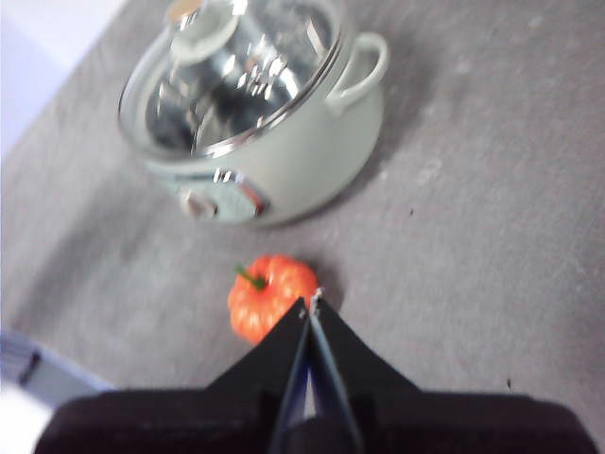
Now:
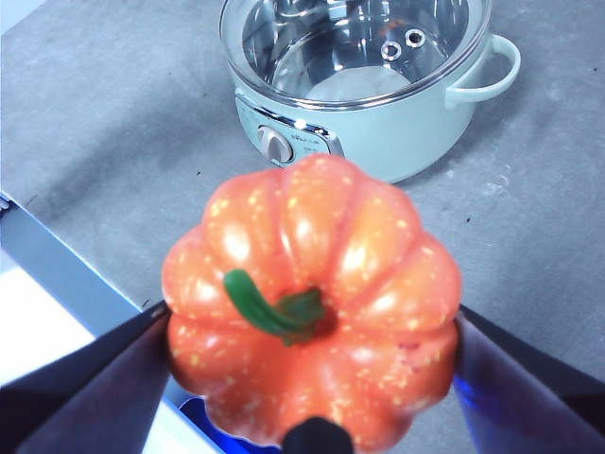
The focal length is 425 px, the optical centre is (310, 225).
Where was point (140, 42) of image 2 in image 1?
[90, 155]
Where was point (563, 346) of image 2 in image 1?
[540, 308]
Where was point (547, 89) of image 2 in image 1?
[454, 66]
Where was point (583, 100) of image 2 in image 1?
[492, 63]
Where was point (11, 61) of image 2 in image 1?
out of view
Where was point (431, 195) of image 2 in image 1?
[371, 201]
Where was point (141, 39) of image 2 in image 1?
[90, 152]
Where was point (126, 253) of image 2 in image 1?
[103, 351]
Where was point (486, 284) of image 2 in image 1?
[444, 269]
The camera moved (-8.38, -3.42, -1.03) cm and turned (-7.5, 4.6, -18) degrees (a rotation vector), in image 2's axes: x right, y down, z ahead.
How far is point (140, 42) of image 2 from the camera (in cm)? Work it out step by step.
Same point in image 1: (90, 155)
Lens distortion: small
With the camera's turn undone = (90, 155) rotated by (7.5, -4.6, 18) degrees = (80, 15)
Disparity in x = 80 − 140 = -60 px
Pixels from centre = 80 − 310 = -230 px
Depth = (focal length × move right − pixels from centre × move ahead) / disparity = (425 × (-8.38) − (-230) × (-1.03)) / (-60) = (-3561.5 − 236.9) / (-60) = -3798.4 / (-60) = 63.3 cm
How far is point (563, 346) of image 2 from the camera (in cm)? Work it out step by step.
Same point in image 1: (540, 308)
Lens distortion: small
With the camera's turn undone = (540, 308) rotated by (7.5, -4.6, 18) degrees = (467, 308)
Disparity in x = 467 − 563 = -96 px
Pixels from centre = 467 − 310 = 157 px
Depth = (focal length × move right − pixels from centre × move ahead) / disparity = (425 × (-8.38) − 157 × (-1.03)) / (-96) = (-3561.5 − (-161.71)) / (-96) = -3399.79 / (-96) = 35.4 cm
